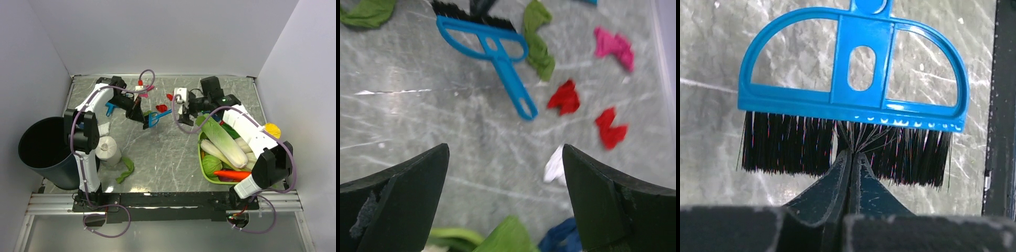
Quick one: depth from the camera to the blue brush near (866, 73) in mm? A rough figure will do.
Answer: 317 mm.
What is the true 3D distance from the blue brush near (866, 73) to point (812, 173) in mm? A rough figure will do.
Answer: It's about 190 mm.
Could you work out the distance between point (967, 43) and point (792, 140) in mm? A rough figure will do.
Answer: I'd say 344 mm.
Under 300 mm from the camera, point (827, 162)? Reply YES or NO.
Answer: YES
